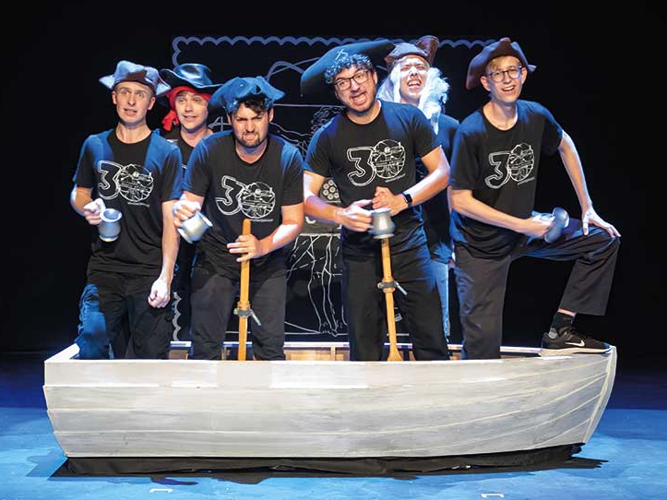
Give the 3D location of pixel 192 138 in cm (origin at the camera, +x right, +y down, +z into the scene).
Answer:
(-71, -56, 447)

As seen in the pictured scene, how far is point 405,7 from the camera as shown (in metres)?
6.11

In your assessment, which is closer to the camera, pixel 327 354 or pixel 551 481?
pixel 551 481

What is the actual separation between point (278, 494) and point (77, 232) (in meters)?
3.52

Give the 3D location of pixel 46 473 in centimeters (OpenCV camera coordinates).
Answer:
(-117, 92, 362)

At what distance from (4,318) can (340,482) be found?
379 cm

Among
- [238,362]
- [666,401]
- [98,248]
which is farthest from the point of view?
[666,401]

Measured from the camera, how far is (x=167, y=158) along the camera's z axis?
4.07 meters

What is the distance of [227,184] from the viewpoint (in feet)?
12.8

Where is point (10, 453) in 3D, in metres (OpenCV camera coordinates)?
(-1.44, 0.91, 3.94)

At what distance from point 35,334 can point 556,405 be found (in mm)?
4147

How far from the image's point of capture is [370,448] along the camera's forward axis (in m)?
3.54

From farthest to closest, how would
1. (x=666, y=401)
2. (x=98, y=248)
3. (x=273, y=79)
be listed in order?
(x=273, y=79), (x=666, y=401), (x=98, y=248)

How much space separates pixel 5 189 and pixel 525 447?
4.22 meters

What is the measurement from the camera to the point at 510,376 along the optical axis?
3533 mm

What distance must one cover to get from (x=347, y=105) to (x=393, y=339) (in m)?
1.07

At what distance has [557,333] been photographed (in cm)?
394

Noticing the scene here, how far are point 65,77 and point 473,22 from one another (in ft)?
9.40

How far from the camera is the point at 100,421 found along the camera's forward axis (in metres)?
3.46

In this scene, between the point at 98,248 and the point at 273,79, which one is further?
the point at 273,79

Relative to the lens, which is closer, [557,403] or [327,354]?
[557,403]

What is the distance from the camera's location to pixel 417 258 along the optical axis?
13.1 ft

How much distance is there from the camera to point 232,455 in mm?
3558
